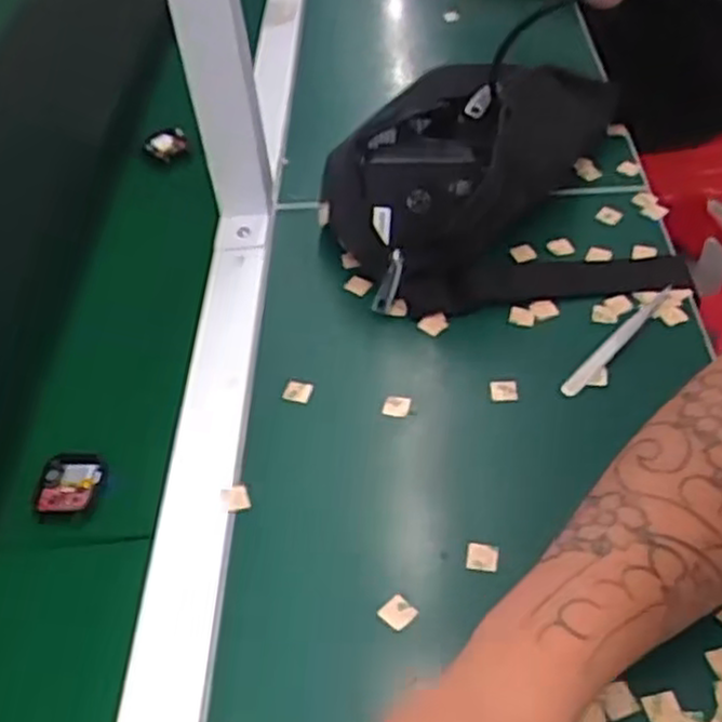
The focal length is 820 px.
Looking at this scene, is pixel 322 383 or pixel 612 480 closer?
pixel 612 480

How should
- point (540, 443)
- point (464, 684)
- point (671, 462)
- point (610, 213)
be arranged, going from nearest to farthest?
point (464, 684) → point (671, 462) → point (540, 443) → point (610, 213)

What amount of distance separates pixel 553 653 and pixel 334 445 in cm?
21.3

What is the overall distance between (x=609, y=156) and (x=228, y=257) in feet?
1.103

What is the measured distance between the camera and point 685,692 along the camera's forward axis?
0.380m

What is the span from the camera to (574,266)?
60.3cm

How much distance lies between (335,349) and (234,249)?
14.1 centimetres

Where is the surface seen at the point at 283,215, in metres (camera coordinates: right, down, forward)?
(-0.064, -0.120, 0.684)

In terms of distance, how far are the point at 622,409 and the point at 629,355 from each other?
0.133 feet

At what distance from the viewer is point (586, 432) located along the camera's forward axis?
51.5 centimetres

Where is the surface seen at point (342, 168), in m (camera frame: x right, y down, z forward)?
(-0.013, -0.137, 0.593)

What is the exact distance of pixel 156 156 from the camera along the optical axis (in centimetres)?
76.0

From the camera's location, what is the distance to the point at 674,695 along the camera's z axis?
37.8cm

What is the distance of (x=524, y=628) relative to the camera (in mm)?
341

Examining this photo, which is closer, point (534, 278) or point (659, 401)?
point (659, 401)

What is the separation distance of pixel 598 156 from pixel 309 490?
1.310 feet

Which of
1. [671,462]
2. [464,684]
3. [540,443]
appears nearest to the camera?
[464,684]

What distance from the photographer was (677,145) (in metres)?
1.255

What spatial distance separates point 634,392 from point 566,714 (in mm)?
255

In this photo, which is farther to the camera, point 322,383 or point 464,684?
point 322,383

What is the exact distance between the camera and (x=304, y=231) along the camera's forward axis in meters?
0.672

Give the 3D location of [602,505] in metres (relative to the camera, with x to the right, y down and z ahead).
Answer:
(0.115, 0.069, 0.388)

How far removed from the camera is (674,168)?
1337 millimetres
